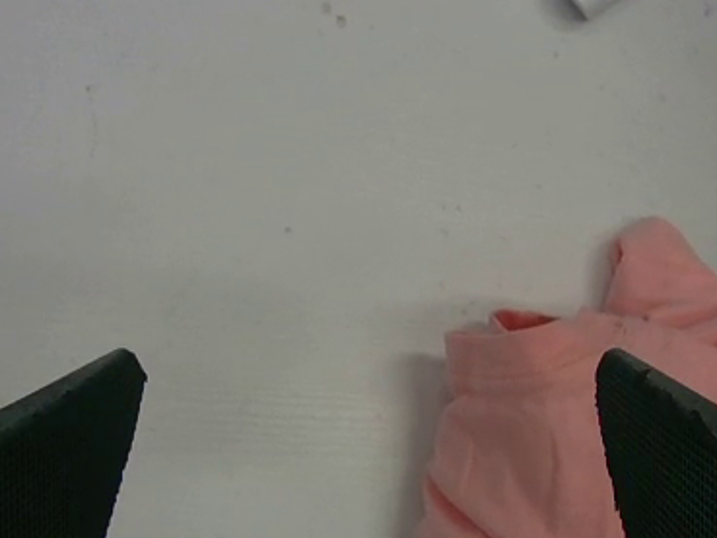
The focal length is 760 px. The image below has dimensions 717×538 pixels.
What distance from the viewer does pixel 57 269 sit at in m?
0.365

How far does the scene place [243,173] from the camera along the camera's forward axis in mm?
398

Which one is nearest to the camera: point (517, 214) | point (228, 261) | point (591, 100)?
point (228, 261)

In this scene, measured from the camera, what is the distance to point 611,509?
28.8cm

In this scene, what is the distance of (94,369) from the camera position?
134mm

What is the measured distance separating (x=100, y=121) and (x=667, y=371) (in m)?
0.297

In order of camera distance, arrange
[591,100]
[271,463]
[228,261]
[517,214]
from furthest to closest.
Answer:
[591,100], [517,214], [228,261], [271,463]

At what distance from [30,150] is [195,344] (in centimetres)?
12.6

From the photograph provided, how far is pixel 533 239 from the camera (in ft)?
1.378

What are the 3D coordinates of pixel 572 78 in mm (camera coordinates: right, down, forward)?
(132, -117, 459)

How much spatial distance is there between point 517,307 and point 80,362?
22.1cm

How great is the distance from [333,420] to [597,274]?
6.75 inches

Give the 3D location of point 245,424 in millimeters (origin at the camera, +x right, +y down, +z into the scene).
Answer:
(-53, 73, 360)

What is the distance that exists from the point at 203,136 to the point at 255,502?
186 mm

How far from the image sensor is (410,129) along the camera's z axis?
16.77 inches

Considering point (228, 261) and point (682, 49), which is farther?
point (682, 49)

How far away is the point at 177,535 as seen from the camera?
34.0 cm

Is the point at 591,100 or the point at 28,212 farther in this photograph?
the point at 591,100

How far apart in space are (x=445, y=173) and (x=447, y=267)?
0.179ft

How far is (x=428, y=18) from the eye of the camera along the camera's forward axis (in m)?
0.450

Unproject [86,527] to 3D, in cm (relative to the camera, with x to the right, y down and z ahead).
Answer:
(-4.5, 4.3, 12.7)

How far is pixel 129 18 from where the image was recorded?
411 millimetres

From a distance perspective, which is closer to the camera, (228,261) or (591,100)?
(228,261)
